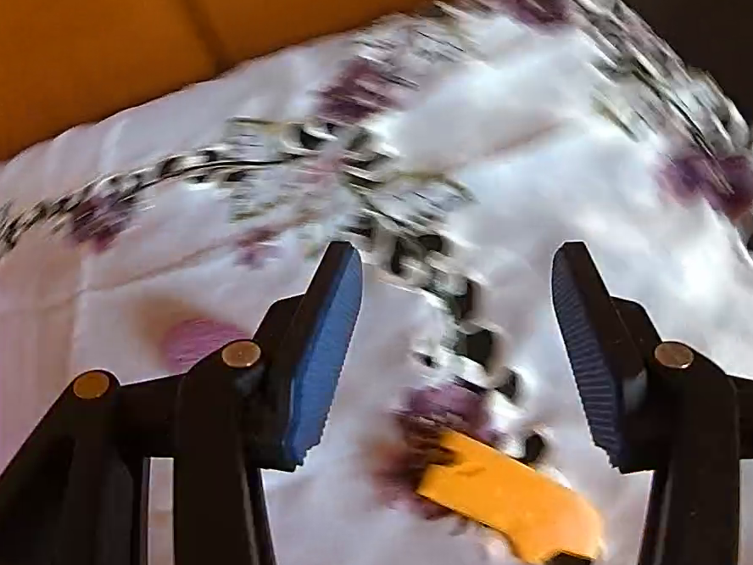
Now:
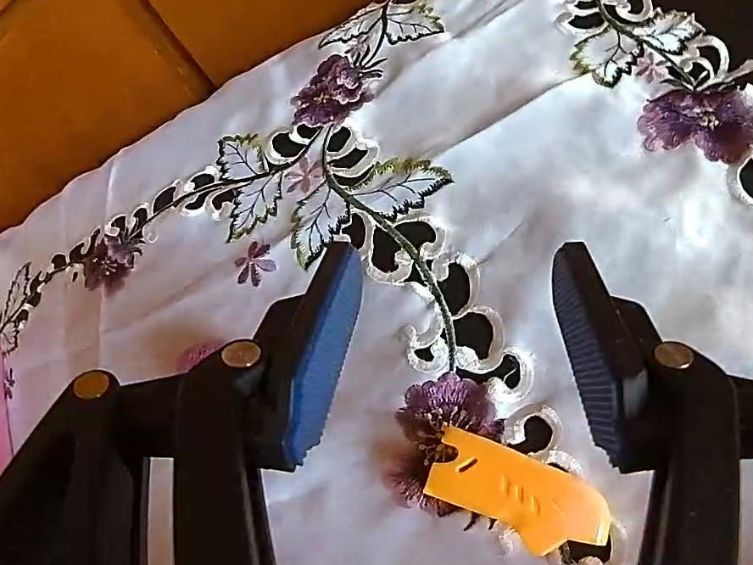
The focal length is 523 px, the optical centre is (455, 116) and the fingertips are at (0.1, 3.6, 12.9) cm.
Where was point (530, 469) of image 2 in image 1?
[526, 479]
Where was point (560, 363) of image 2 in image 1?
[561, 379]
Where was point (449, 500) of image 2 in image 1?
[442, 502]
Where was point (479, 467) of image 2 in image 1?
[476, 472]
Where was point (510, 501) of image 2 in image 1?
[506, 507]
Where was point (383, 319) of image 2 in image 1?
[386, 321]
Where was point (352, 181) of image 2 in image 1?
[368, 183]
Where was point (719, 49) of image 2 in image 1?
[735, 117]
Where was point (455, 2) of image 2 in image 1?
[489, 30]
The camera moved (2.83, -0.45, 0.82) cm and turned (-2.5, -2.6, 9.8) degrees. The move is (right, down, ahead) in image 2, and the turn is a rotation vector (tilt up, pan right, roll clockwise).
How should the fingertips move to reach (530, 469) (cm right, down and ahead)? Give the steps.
In image 1: (526, 479)
Lens distortion: too large to triangulate
Depth by eye ≈ 14.3 cm
Right of the camera ≈ 2.5 cm
Down from the camera ≈ 11.7 cm
From the fingertips = (right, down, depth) - fingertips = (2.5, 11.7, 14.3) - (0.1, 3.6, 12.9) = (2.4, 8.1, 1.4) cm
Would the fingertips close on that exact spot? no
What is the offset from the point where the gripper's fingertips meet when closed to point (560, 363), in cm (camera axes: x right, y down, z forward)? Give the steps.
In image 1: (561, 379)
Lens distortion: too large to triangulate
Depth by eye ≈ 18.9 cm
Right of the camera ≈ 4.2 cm
Down from the camera ≈ 9.8 cm
From the fingertips = (right, down, depth) - fingertips = (4.2, 9.8, 18.9) - (0.1, 3.6, 12.9) = (4.1, 6.2, 6.0) cm
Would the fingertips close on that exact spot? no
